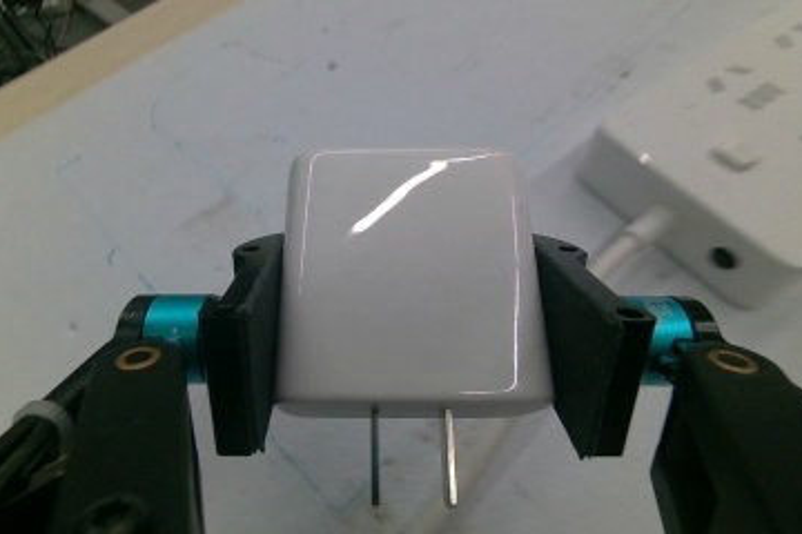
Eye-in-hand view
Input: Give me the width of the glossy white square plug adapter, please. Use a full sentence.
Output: The physical width of the glossy white square plug adapter comes out to 5.0 cm.
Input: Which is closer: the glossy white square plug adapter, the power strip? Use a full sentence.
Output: Of the glossy white square plug adapter and the power strip, the shallower in depth is the glossy white square plug adapter.
